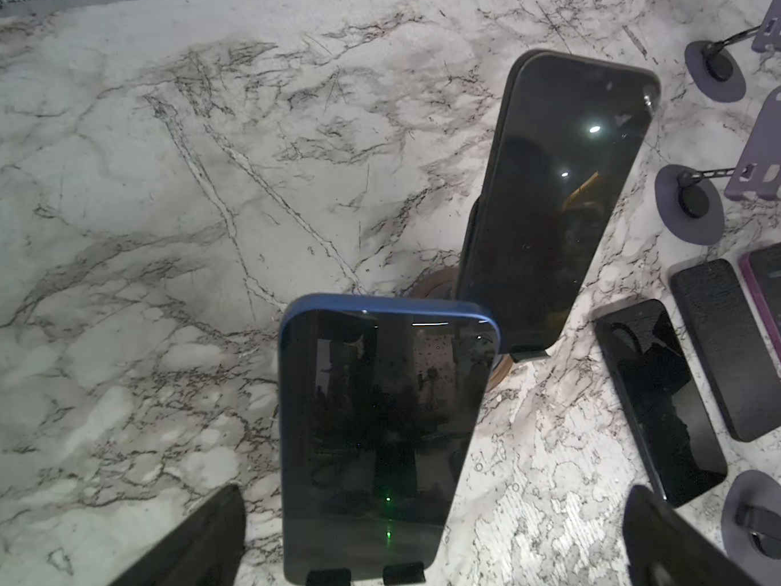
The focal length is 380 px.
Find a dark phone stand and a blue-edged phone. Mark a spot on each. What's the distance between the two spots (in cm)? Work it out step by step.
Dark phone stand: pixel (687, 199), depth: about 37.3 cm
Blue-edged phone: pixel (383, 363), depth: about 11.9 cm
Difference across the image: about 28.5 cm
Depth difference = 37.3 - 11.9 = 25.4 cm
Straight-line distance = sqrt(difference across the image^2 + depth difference^2) = sqrt(28.5^2 + 25.4^2) = 38.2 cm
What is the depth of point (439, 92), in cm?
33.9
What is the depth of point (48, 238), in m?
0.238
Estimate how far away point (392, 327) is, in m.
0.114
